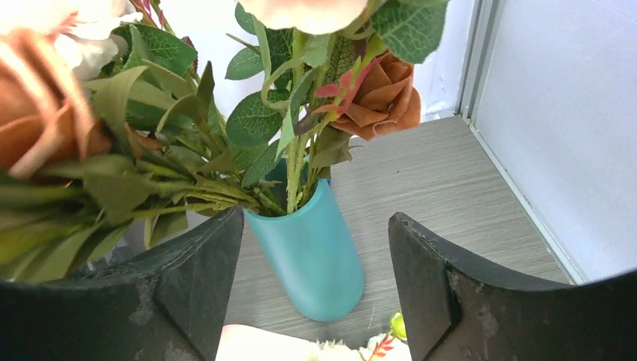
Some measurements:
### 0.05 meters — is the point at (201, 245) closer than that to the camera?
Nope.

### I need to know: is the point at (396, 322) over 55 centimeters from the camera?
Nope.

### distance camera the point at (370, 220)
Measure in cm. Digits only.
48.1

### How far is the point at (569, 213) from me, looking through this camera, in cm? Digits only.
41.4

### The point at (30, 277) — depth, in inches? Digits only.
4.6

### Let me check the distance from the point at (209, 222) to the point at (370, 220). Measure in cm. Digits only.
37.7

